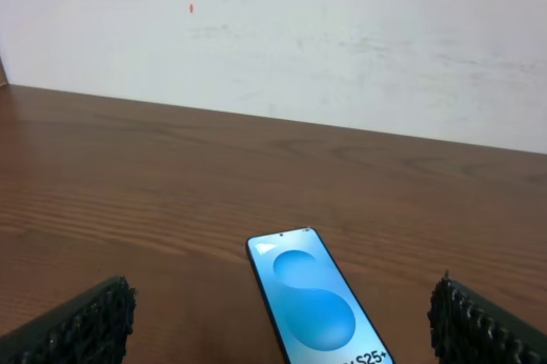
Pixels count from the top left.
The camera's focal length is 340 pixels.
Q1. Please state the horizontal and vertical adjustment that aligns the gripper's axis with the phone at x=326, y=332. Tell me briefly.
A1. Go 3.2 centimetres to the right and 14.9 centimetres down.

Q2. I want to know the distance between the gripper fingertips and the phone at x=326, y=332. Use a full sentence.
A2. The gap between the jaw tips and the phone is about 18.7 centimetres.

